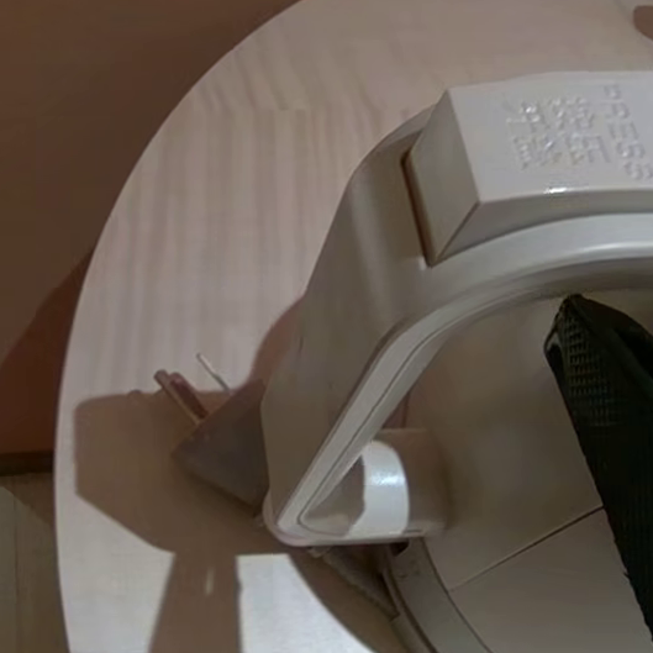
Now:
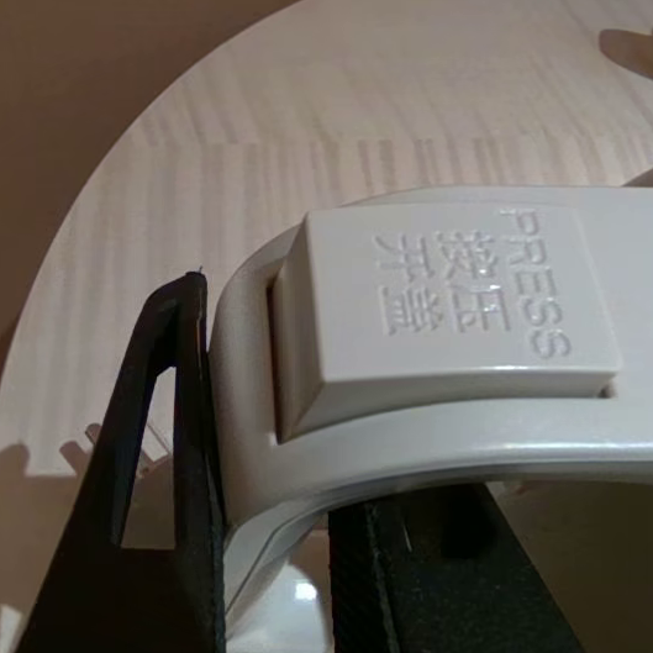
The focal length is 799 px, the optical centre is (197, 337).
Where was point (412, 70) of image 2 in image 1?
[453, 43]
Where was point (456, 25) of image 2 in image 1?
[494, 1]
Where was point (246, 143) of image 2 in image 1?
[296, 109]
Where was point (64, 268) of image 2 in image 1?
[130, 220]
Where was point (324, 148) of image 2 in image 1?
[368, 115]
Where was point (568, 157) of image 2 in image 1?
hidden
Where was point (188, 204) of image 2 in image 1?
[243, 164]
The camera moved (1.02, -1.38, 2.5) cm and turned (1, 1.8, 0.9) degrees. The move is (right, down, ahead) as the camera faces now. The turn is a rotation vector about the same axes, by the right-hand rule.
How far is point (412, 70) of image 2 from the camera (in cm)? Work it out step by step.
Same point in image 1: (453, 43)
Lens distortion: small
Without the rotation = (453, 43) rotated by (-1, -1.8, -0.9) degrees = (420, 58)
Parallax in y = 58 - 70 = -12 px
Pixels from centre = 58 - 337 = -279 px
Depth = (focal length * move down - pixels from centre * move ahead) / parallax = (799 * (-1.38) - (-279) * 2.5) / (-12) = (-1102.62 - (-697.5)) / (-12) = -405.12 / (-12) = 33.8 cm
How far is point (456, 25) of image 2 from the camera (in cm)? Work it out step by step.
Same point in image 1: (494, 1)
Lens distortion: small
Without the rotation = (494, 1) rotated by (-1, -1.8, -0.9) degrees = (459, 17)
Parallax in y = 17 - 25 = -8 px, too small to triangulate
Depth by eye ≈ 34.2 cm
